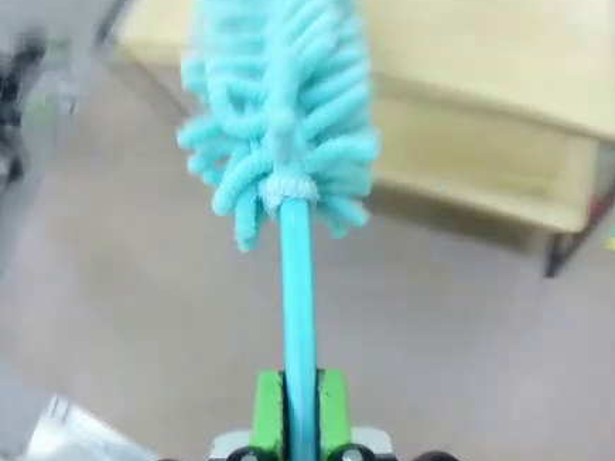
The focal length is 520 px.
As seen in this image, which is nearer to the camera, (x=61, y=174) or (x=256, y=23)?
(x=256, y=23)

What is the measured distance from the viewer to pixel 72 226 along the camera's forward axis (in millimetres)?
828

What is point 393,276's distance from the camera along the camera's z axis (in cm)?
61.7

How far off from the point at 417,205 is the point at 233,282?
10.37 inches

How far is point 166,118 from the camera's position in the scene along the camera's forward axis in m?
0.818

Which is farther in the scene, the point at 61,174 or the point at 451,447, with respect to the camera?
the point at 61,174

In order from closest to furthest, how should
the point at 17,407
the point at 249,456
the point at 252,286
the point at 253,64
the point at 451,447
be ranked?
the point at 249,456, the point at 253,64, the point at 451,447, the point at 252,286, the point at 17,407

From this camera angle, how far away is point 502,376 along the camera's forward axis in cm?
53.7

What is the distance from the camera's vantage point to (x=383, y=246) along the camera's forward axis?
631mm

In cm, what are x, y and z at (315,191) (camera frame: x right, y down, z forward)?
(0.3, -1.2, 16.2)

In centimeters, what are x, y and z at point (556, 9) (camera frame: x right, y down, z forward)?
(16.7, -14.6, 29.4)

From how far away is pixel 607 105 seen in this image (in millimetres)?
266

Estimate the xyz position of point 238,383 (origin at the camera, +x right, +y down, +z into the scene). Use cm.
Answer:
(-8.8, 19.9, 64.4)

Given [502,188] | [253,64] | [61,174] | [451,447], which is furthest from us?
[61,174]

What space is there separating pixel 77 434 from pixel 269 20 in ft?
2.455

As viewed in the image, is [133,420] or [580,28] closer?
[580,28]

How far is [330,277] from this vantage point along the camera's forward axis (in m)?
0.644

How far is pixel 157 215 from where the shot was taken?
30.21 inches

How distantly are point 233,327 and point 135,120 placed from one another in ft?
1.354

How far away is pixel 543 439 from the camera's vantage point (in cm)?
49.8

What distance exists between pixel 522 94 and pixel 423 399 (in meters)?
0.386

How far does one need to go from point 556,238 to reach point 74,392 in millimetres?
724

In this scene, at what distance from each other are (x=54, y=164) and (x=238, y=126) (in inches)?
34.07
